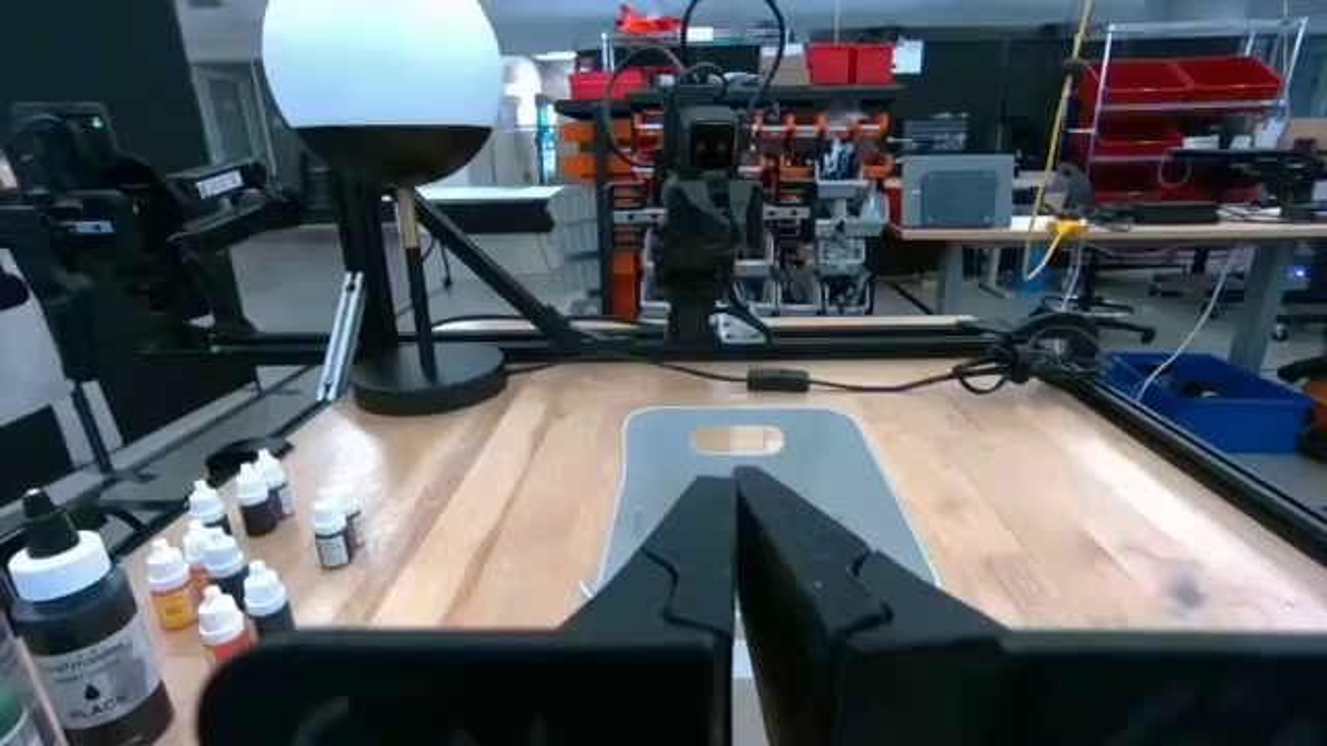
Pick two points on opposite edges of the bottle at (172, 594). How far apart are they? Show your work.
Physical size: about 4.8 cm
Opposite edges: (159, 540), (180, 627)
Apparent size = sqrt((180 - 159)^2 + (627 - 540)^2) = 89 px
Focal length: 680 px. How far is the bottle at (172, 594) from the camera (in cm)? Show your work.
Depth = focal length * physical size / apparent size = 680 * 4.8 / 89 = 36.7 cm
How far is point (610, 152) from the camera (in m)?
2.424
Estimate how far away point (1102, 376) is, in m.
0.631
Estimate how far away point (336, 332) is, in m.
0.706
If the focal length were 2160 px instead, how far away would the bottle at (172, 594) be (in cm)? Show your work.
Depth = focal length * physical size / apparent size = 2160 * 4.8 / 89 = 116.5 cm
